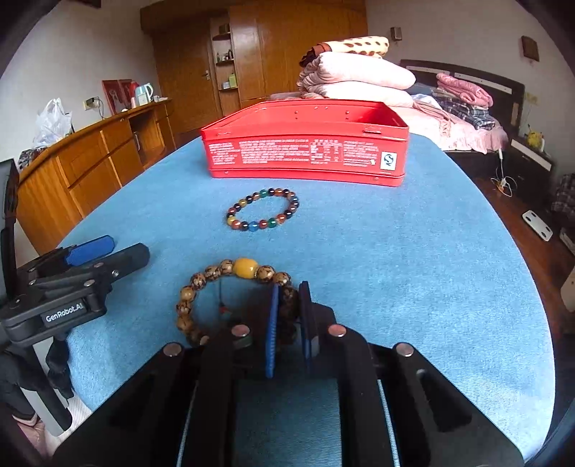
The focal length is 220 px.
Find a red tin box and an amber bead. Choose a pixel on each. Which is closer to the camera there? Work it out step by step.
Red tin box: at (334, 140), depth ~ 20.6 cm
Amber bead: at (244, 266), depth ~ 13.9 cm
Comparison: 13.9 < 20.6
Closer to the camera: amber bead
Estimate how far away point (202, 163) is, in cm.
33.0
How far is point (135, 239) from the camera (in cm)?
19.3
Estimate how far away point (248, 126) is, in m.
0.22
